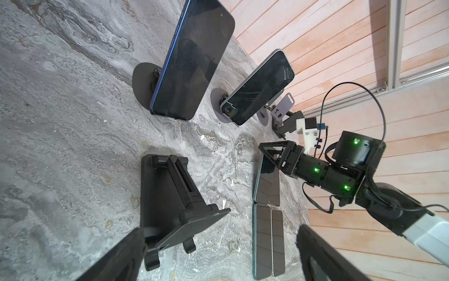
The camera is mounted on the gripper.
Question: Tell me whether the folded black stand at x=165, y=189 sits left of the fingers. True or false?
Answer: true

Question: How far must I push the gripper forward so the fingertips line up with the folded black stand at x=165, y=189?
Answer: ~10.9 cm

